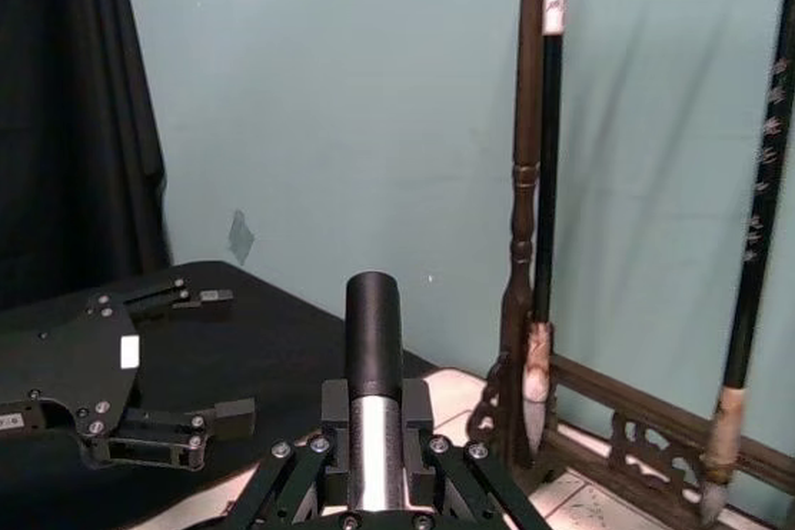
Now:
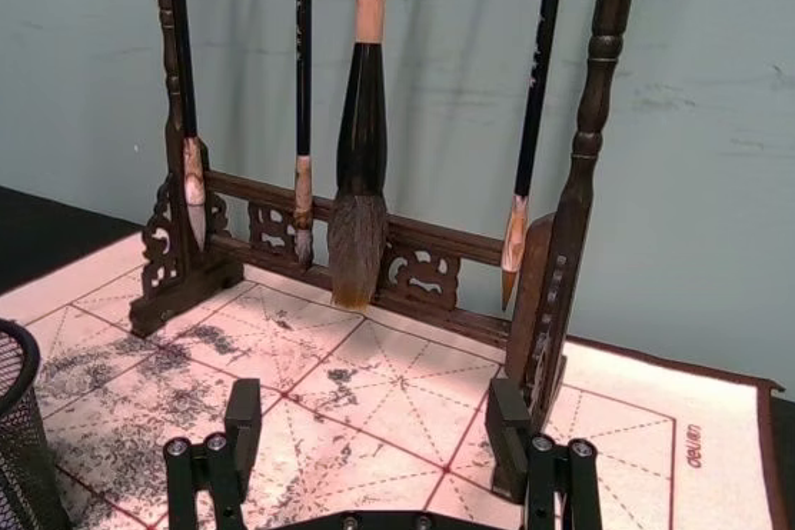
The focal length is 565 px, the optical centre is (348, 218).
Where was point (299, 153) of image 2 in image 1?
[727, 384]
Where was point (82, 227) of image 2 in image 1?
hidden
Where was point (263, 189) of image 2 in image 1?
[643, 402]
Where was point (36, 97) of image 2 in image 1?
[331, 214]
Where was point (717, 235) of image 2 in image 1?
out of view
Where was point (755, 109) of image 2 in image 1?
out of view
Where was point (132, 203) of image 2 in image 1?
[419, 335]
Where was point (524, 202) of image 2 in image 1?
out of view
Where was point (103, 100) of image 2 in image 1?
[400, 225]
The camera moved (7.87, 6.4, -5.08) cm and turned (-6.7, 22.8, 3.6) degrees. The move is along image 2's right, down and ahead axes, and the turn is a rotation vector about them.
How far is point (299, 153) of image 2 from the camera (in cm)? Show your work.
Match in image 1: (727, 384)
Lens distortion: small
Corrected for the turn = (727, 384) rotated by (6.7, -22.8, -3.6) degrees = (459, 280)
Shift in x = 459 − 299 = 160 px
Pixels from centre = 459 − 348 = 111 px
Depth = (focal length × move right − pixels from centre × move ahead) ÷ shift = (565 × 7.87 − 111 × (-5.08)) ÷ 160 = (4446.55 − (-563.88)) ÷ 160 = 5010.43 ÷ 160 = 31.3 cm
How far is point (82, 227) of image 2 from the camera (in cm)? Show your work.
Match in image 1: hidden, so can't triangulate
Estimated depth ≈ 53.8 cm
